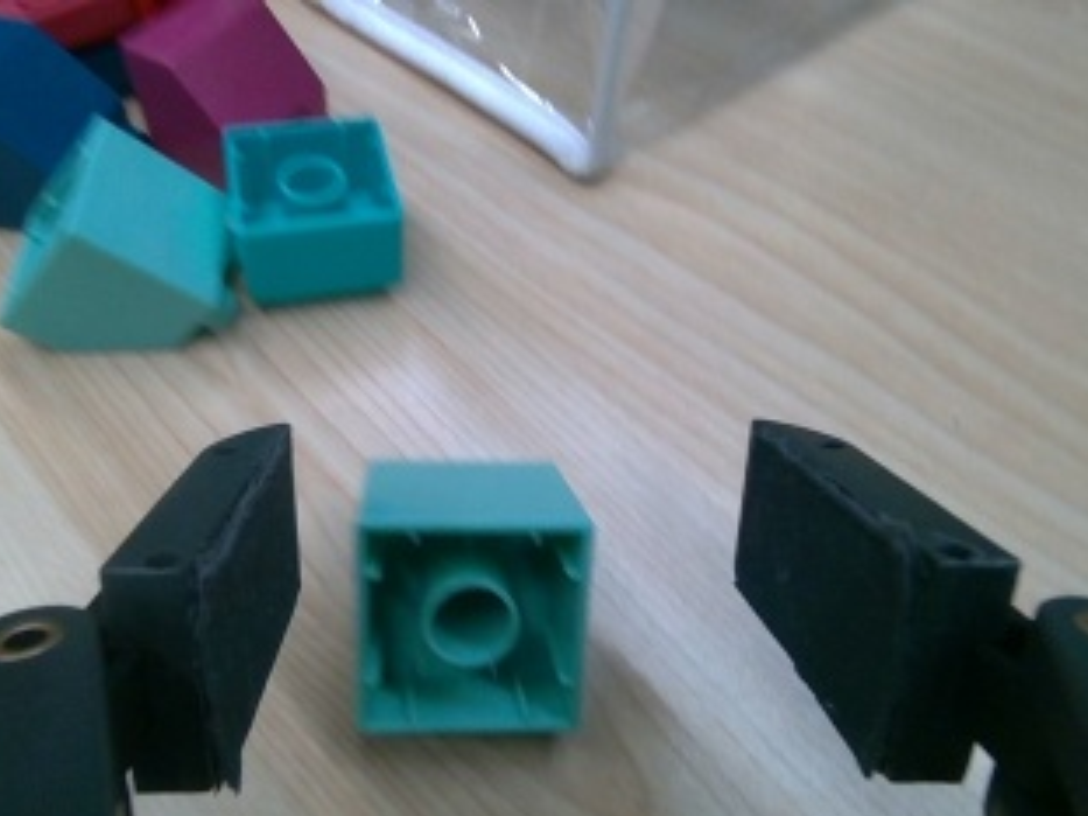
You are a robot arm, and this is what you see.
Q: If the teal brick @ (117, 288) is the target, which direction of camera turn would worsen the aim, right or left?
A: Right.
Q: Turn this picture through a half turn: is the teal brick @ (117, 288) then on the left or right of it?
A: Right.
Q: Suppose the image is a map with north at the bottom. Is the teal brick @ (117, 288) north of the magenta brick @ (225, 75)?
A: Yes.
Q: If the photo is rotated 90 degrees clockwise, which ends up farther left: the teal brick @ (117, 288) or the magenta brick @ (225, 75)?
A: The teal brick.
